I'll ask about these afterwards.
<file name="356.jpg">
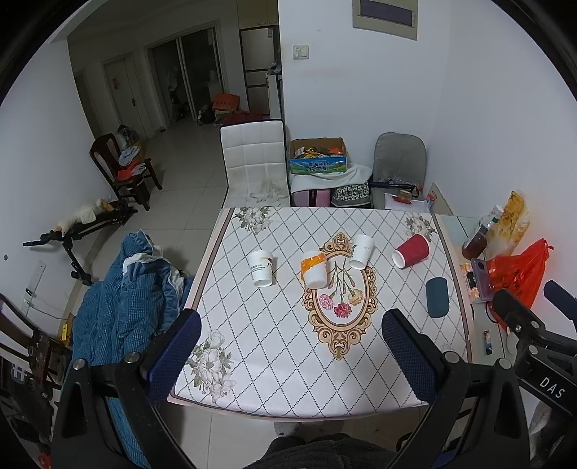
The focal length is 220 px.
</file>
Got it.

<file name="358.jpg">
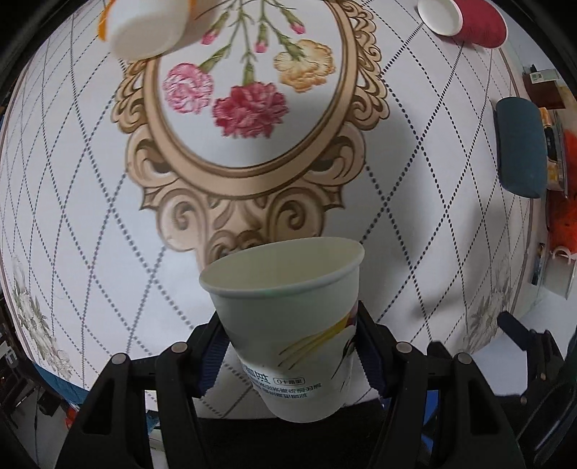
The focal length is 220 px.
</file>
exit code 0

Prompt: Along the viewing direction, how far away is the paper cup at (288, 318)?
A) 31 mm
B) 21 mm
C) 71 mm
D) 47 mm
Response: C

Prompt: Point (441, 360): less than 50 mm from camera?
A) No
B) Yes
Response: A

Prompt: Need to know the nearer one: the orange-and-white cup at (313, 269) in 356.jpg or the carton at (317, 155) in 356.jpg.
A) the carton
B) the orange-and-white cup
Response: B

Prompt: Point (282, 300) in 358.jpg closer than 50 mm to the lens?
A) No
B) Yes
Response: A

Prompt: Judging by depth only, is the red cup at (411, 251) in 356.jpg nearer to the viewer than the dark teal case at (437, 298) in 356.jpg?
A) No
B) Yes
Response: A

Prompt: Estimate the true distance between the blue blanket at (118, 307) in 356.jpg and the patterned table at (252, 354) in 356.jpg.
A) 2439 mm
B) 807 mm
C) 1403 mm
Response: B

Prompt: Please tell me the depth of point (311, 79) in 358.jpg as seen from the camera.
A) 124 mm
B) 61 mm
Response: A

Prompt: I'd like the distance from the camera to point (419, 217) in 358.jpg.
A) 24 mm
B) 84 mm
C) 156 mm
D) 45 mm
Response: C

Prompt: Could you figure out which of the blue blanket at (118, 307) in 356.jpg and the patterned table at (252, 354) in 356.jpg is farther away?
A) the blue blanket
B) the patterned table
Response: A

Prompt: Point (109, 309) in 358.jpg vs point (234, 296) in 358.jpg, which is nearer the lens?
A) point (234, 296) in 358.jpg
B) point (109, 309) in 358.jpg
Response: A

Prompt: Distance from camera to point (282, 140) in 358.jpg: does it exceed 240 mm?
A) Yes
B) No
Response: B

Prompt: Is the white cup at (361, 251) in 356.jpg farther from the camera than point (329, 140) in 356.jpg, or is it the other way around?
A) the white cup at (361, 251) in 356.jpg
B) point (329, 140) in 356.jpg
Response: B

